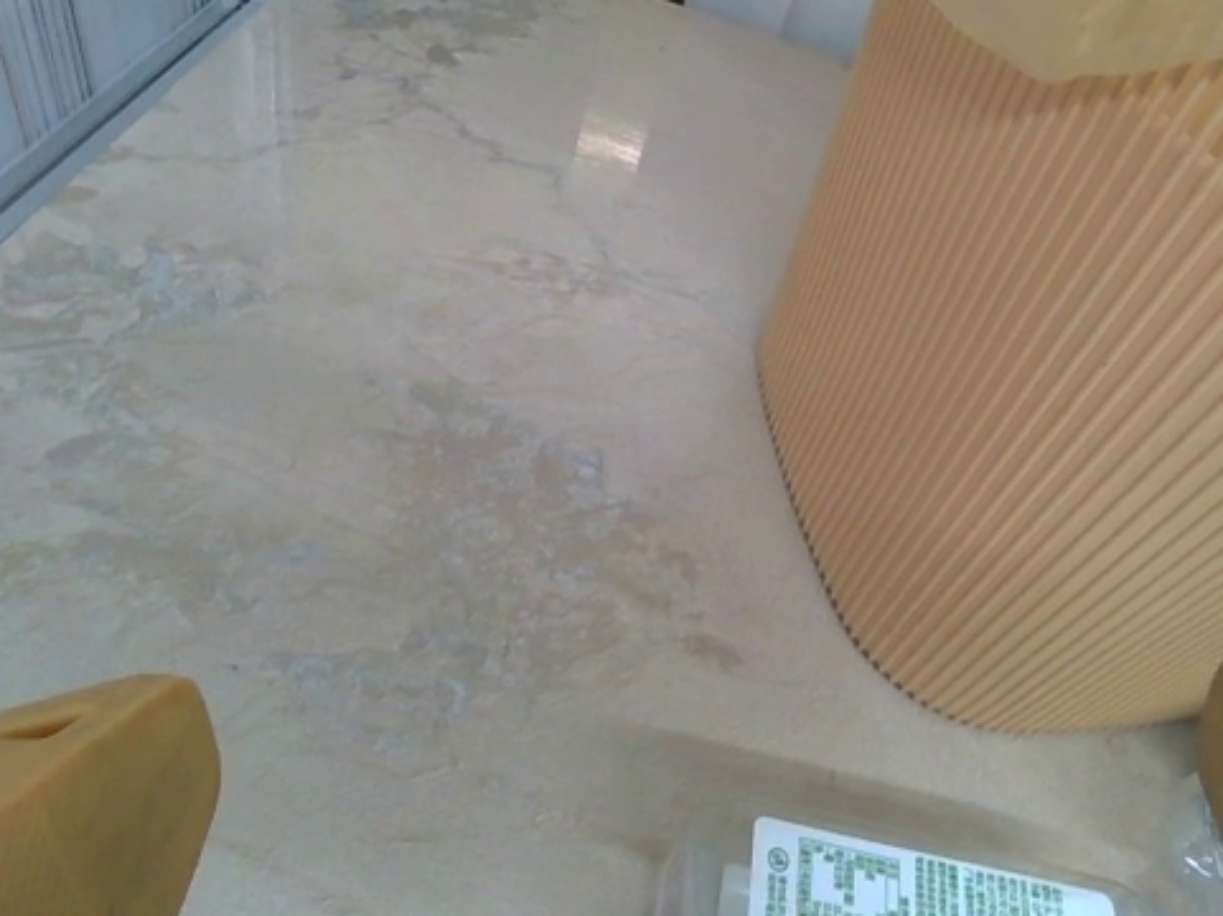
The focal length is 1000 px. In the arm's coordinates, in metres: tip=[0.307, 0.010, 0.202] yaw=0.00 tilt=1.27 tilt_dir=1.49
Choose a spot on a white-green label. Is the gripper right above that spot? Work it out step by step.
White-green label: pixel (929, 902)
Going straight down, the gripper lands: below the image
Offset right in the image: about 0.097 m
Offset up in the image: about 0.034 m
Image right, in the arm's axes = (cos(yaw), sin(yaw)) = (cos(0.00), sin(0.00)) = (1.000, 0.000)
Image up, in the arm's axes = (-sin(yaw), cos(yaw)) = (0.000, 1.000)
Move = offset right * image right + offset up * image up = 0.097 * (1.000, 0.000) + 0.034 * (0.000, 1.000) = (0.097, 0.034) m
Goal = tip + move = (0.307, 0.010) + (0.097, 0.034) = (0.404, 0.044) m
Distance to move = sqrt(0.097^2 + 0.034^2) = 0.103 m
Lined up (within 0.02 m)? 0.103 >= 0.02, so no
